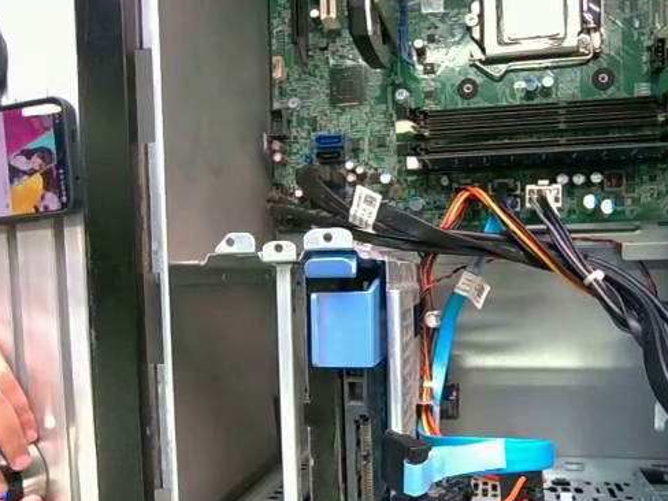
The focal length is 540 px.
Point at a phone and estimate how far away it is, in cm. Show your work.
Pixel: (18, 148)
Edges: (14, 104), (19, 219)
Span in pixels = sqrt((19 - 14)**2 + (219 - 104)**2) = 115 px
Real span ~ 7.9 cm
Depth = focal length * real span / span in pixels = 540 * 7.9 / 115 = 37.1 cm
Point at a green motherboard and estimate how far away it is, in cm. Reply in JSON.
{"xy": [416, 125], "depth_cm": 30.3}
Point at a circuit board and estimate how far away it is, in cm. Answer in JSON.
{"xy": [329, 93], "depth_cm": 32.7}
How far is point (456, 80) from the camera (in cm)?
31.4
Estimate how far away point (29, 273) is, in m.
0.388
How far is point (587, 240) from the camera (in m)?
0.308
